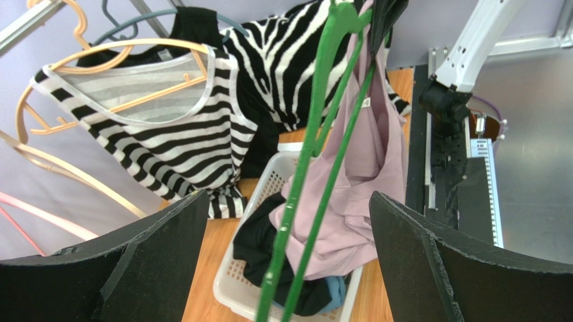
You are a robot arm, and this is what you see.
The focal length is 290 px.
The difference in camera distance, pixel column 254, row 207 minus pixel column 114, row 89, is 12 cm.
Taking depth into account, pixel column 333, row 52 and pixel column 254, row 207 are 47 cm apart.
The depth of pixel column 335, row 219 is 50 cm.
Relative to the camera, pixel column 318, row 77 sits at a depth of 20 cm.
Pixel column 246, row 13 lies at roughly 91 cm from the camera.
